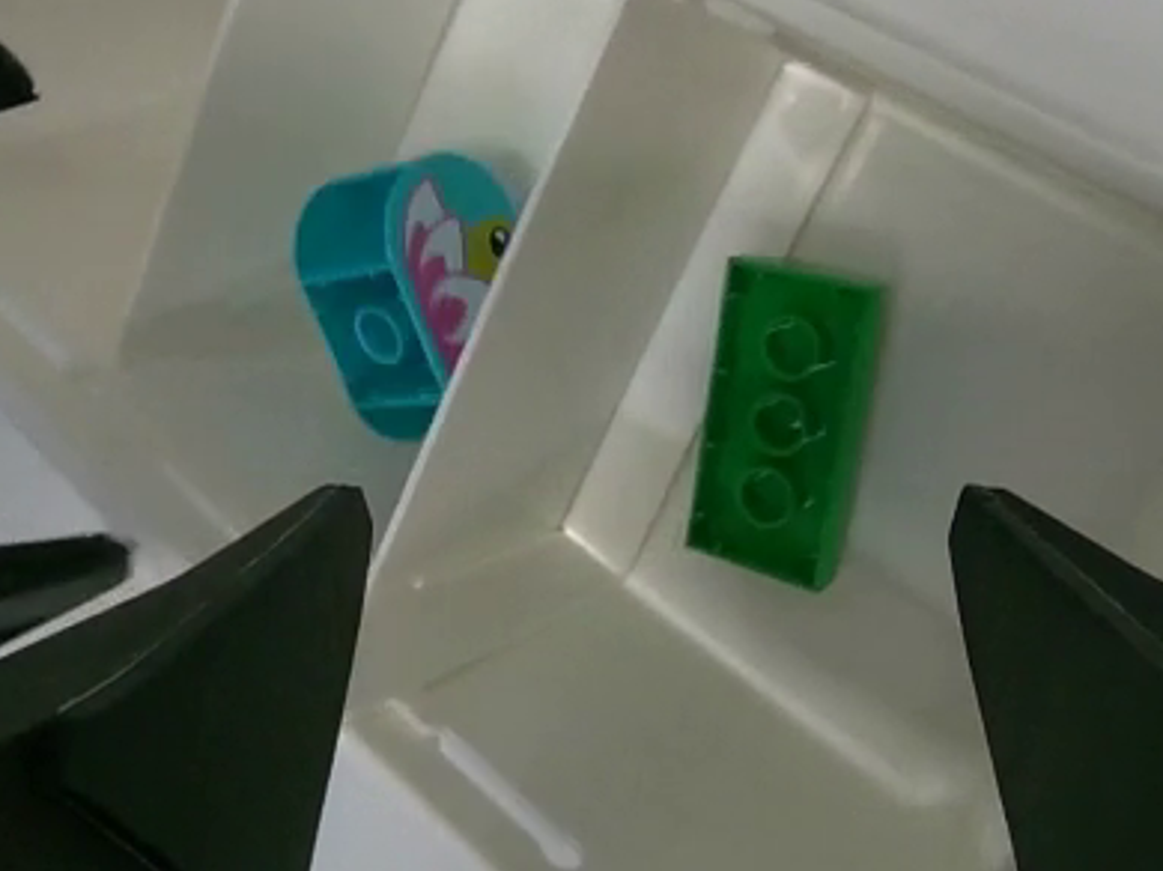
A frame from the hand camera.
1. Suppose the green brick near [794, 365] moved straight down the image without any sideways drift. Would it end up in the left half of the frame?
no
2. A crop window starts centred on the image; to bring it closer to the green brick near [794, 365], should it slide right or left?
right
